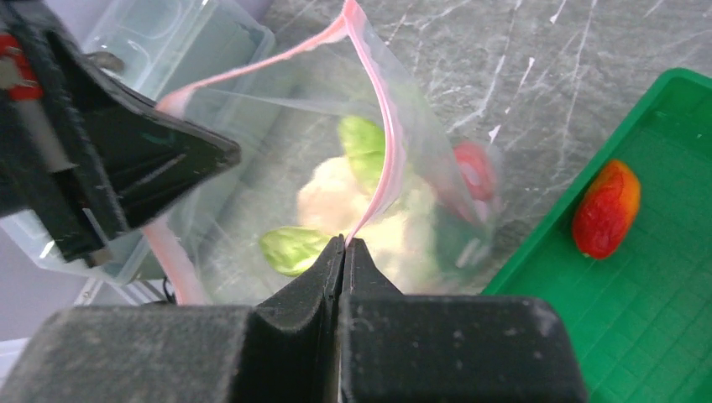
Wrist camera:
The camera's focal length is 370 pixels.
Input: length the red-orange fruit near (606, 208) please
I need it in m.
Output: 0.108 meters
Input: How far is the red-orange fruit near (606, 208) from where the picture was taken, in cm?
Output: 39.2 centimeters
